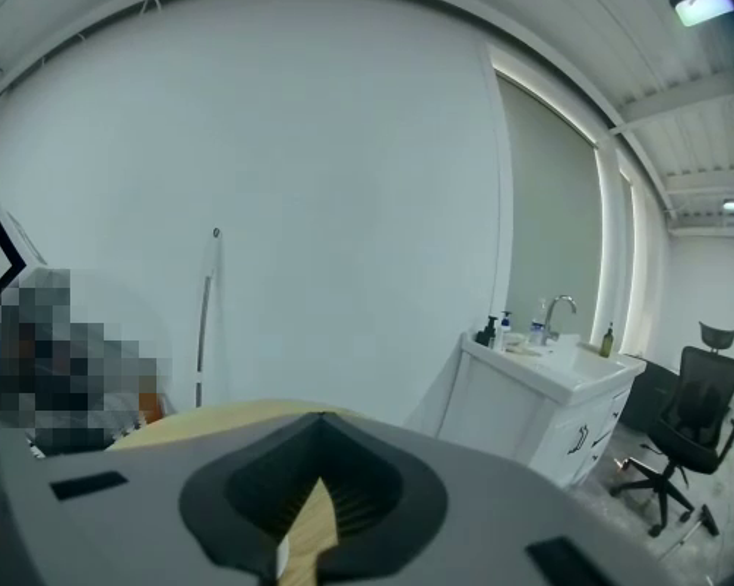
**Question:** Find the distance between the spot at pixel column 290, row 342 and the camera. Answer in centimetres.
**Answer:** Close to 75.9 cm.

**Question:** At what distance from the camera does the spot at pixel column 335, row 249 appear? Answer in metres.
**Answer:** Around 0.773 m.

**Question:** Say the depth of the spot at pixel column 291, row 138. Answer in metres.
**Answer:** The spot at pixel column 291, row 138 sits about 0.697 m away.

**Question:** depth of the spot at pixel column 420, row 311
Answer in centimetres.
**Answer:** The spot at pixel column 420, row 311 sits about 87.5 cm away.

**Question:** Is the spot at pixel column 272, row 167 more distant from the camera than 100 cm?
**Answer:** no

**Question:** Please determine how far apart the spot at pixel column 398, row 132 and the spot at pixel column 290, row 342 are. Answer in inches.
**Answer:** 36.4 in or so.

